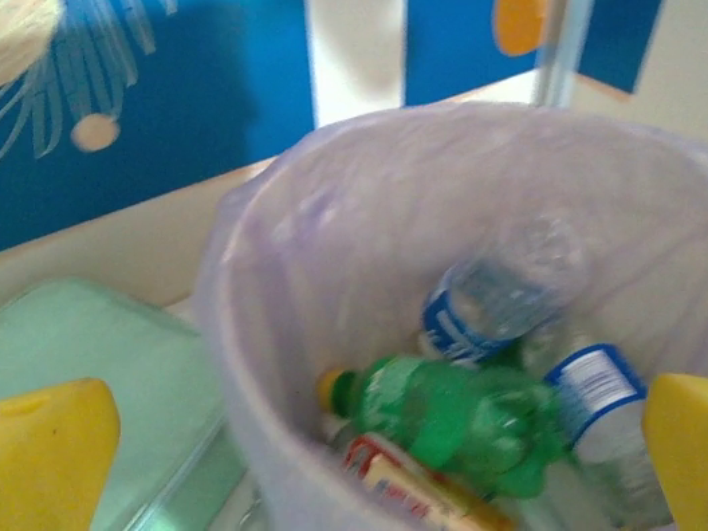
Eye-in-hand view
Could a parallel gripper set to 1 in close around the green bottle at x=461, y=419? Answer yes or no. No.
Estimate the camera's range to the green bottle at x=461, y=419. 0.266 m.
